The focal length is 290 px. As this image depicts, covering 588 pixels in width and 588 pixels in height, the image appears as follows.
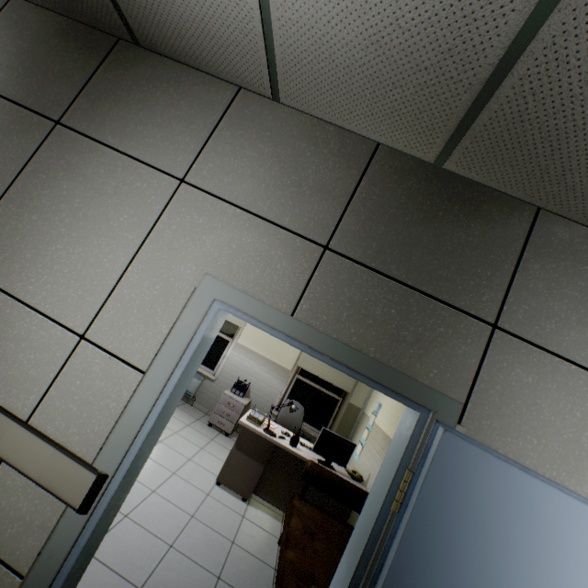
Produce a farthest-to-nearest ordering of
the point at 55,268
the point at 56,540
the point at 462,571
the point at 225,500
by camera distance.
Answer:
the point at 225,500, the point at 55,268, the point at 56,540, the point at 462,571

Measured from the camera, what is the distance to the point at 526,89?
3.57 ft

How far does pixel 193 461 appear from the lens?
416 centimetres

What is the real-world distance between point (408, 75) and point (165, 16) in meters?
1.33

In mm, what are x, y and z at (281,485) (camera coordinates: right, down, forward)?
(-164, 2531, 3885)

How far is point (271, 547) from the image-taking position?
3.29 metres

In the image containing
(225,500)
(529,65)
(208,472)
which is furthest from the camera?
(208,472)

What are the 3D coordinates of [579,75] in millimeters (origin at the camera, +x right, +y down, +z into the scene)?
(952, -728, 981)

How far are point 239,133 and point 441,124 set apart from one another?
42.8 inches

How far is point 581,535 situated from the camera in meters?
1.12

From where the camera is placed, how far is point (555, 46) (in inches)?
37.2

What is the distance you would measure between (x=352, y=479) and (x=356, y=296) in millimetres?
3526

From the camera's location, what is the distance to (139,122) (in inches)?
70.3

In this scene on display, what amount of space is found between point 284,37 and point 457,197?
116 cm

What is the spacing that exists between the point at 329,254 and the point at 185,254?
0.78 m

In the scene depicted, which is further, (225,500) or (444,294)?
(225,500)

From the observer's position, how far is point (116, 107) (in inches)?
71.5

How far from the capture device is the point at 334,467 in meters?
4.08

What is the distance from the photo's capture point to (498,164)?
1.43 m

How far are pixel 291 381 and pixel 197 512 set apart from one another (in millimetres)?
3317

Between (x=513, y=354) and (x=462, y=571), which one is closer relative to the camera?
(x=462, y=571)

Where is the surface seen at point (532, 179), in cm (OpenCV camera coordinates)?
(114, -55, 141)

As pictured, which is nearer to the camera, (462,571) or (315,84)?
(462,571)
